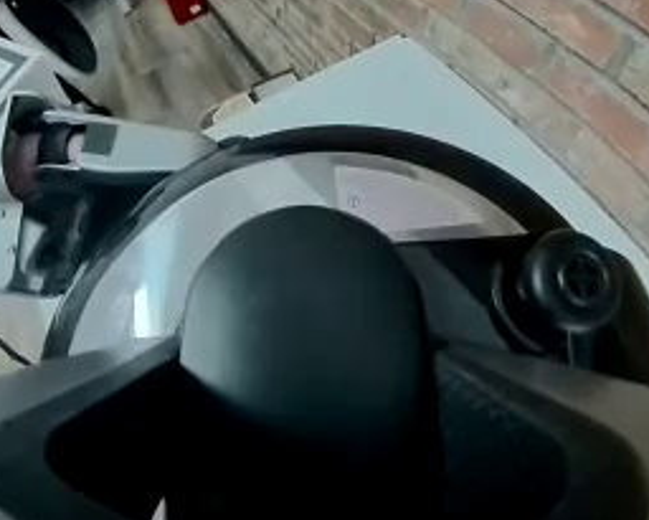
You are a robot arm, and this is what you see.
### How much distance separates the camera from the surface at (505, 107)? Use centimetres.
42 cm.

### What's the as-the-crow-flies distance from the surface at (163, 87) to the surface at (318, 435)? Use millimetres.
1751 mm.

